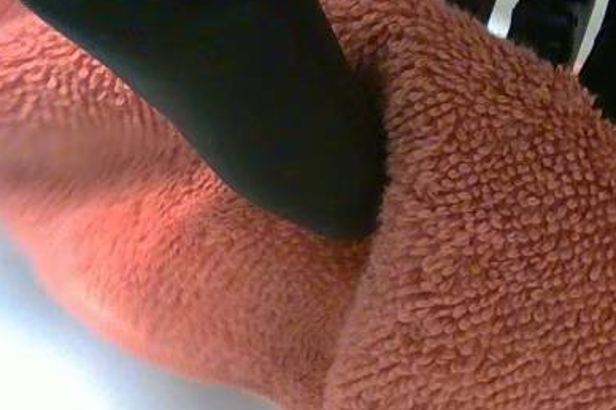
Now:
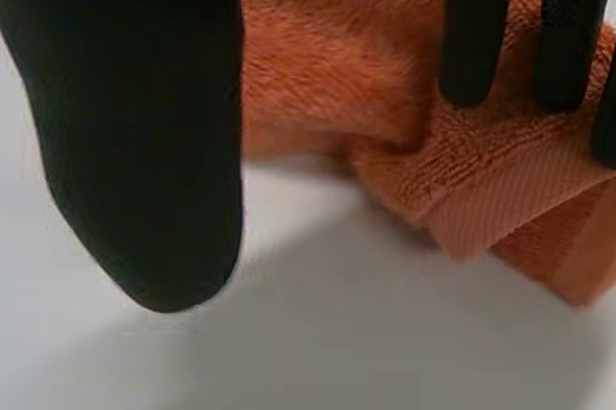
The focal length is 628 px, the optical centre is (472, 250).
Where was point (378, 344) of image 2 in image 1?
out of view
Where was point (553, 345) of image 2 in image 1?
out of view
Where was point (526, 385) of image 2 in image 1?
out of view
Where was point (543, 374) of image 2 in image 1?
out of view
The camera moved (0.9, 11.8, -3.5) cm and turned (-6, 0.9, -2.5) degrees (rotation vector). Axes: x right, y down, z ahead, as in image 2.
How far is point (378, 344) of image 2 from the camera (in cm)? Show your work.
In image 1: out of view, so can't triangulate
Depth ≈ 16.6 cm
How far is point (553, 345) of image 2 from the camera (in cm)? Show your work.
In image 1: out of view, so can't triangulate
Depth ≈ 19.3 cm
